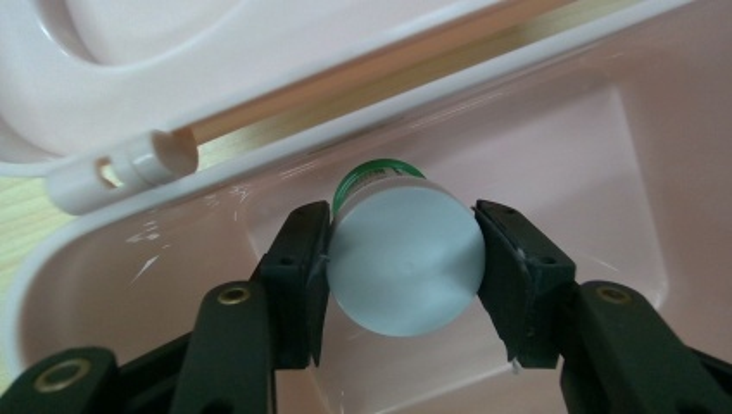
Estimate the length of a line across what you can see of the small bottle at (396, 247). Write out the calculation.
Physical size ~ 3.8 cm
Opposite edges: (328, 247), (484, 247)
Size in the image = 484 - 328 = 156 px
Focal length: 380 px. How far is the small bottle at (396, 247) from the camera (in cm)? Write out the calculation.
Distance = focal length * physical size / size in the image = 380 * 3.8 / 156 = 9.3 cm
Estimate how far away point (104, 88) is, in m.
0.085
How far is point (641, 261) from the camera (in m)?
0.204
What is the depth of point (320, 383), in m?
0.210
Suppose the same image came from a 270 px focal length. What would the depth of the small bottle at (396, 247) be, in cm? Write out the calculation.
Distance = focal length * physical size / size in the image = 270 * 3.8 / 156 = 6.6 cm
